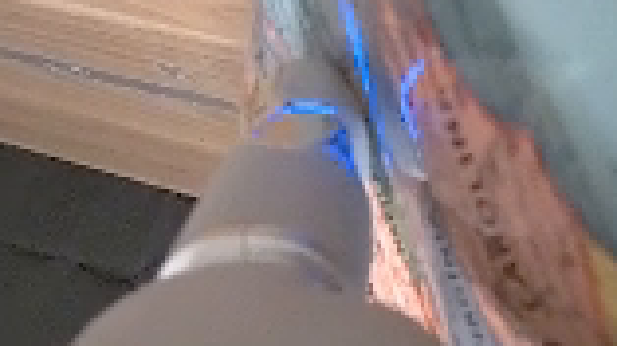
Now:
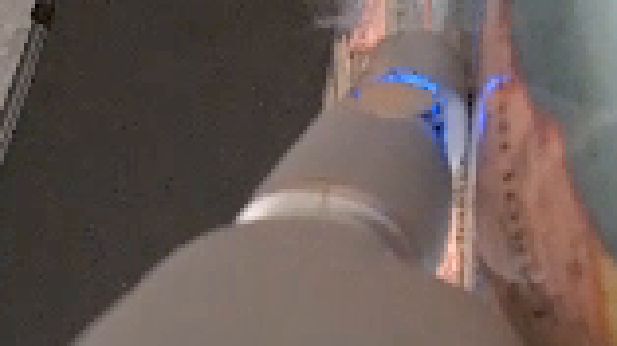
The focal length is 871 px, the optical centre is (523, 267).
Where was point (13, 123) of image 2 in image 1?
out of view
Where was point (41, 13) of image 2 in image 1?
out of view
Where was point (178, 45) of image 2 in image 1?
out of view
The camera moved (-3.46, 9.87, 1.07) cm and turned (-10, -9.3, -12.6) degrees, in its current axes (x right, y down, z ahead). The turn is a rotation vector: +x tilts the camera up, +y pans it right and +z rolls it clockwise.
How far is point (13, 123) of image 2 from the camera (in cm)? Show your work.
Match in image 1: out of view, so can't triangulate
Estimated depth ≈ 104.1 cm
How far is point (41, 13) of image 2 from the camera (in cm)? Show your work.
Match in image 1: out of view, so can't triangulate
Estimated depth ≈ 101.8 cm
